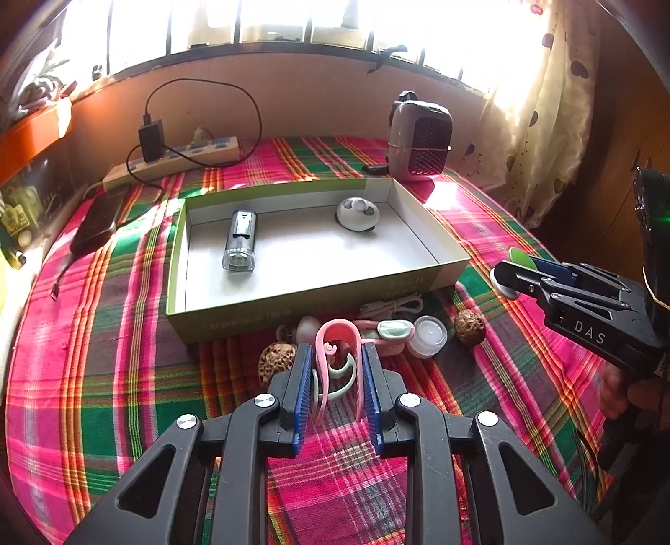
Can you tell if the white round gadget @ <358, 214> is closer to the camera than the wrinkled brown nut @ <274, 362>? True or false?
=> false
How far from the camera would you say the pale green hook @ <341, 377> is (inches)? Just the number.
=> 4.6
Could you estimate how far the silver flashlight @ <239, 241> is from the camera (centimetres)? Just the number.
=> 20.1
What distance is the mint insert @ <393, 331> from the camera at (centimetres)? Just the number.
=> 16.2
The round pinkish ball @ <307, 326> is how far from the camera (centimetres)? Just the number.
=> 15.5
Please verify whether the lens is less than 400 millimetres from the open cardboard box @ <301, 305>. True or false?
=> true
